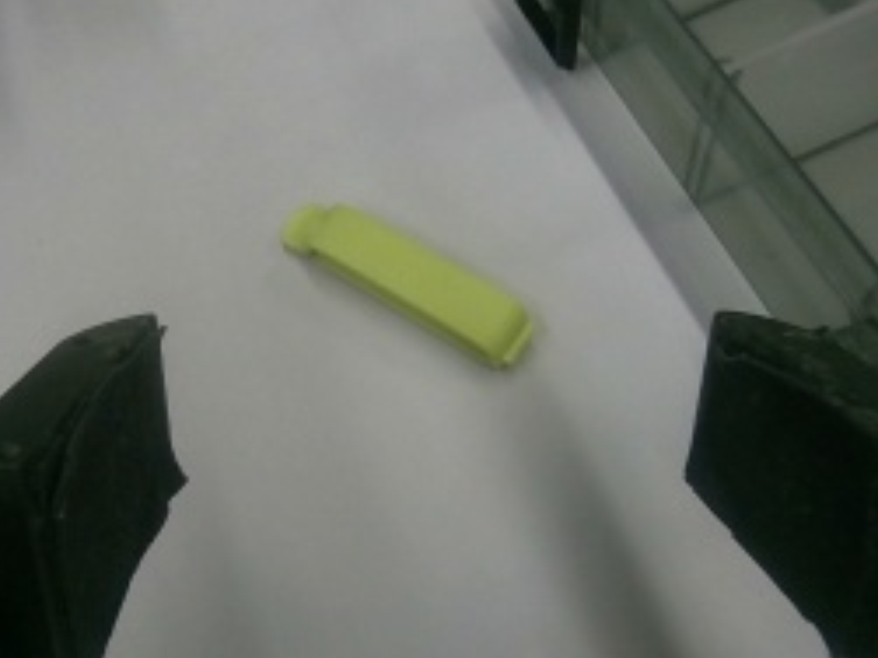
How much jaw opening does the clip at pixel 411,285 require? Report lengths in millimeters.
15
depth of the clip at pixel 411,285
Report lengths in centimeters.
16.6
